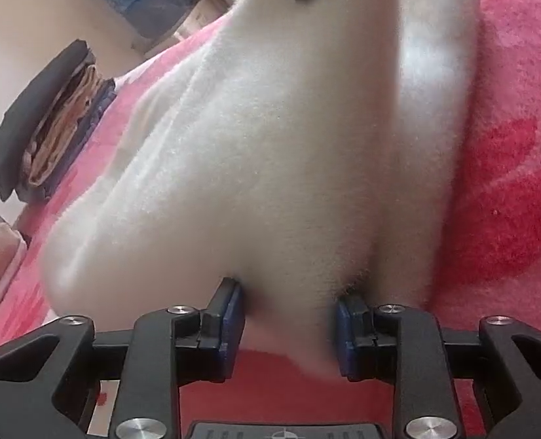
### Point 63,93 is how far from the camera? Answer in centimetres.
71.4cm.

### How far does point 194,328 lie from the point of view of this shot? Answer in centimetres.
11.1cm.

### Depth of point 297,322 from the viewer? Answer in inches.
5.5in.

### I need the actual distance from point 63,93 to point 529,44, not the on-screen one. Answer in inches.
27.5in.

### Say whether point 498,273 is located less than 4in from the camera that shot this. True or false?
False.

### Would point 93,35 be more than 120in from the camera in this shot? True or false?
False.

